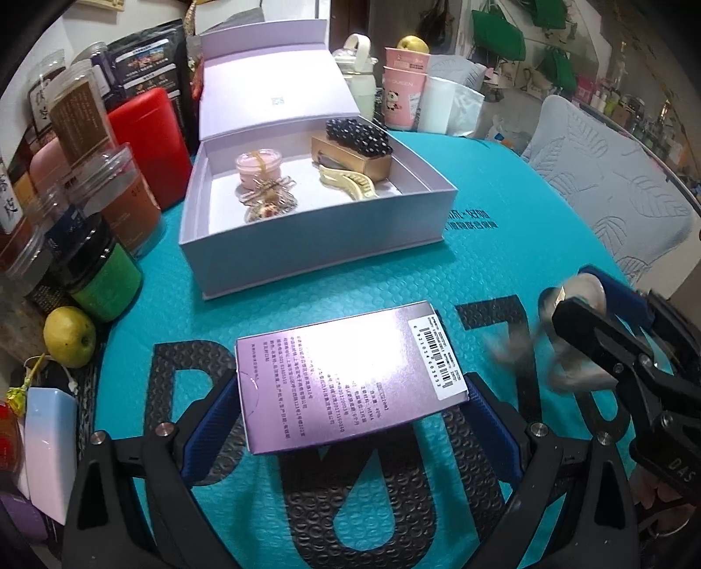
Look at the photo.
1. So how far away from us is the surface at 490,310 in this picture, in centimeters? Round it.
20 cm
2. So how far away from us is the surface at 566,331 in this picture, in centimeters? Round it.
9 cm
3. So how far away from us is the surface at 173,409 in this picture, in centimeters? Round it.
14 cm
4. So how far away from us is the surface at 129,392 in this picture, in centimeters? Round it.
14 cm
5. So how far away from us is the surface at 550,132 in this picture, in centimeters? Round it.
39 cm
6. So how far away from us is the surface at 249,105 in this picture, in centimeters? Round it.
28 cm
